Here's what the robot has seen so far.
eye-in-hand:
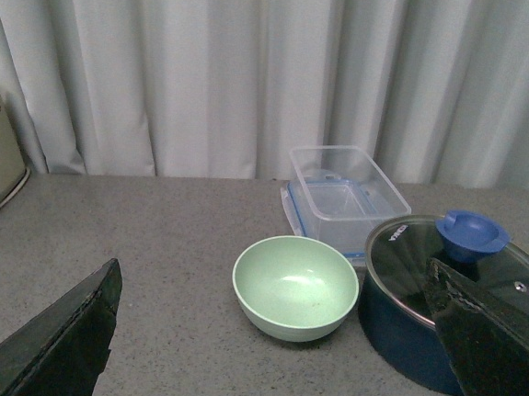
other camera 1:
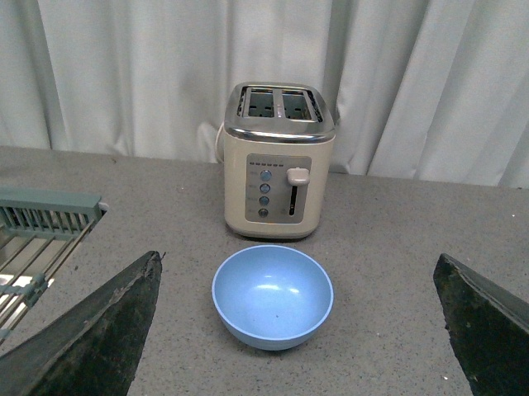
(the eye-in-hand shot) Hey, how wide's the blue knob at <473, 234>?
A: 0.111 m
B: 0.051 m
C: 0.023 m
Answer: B
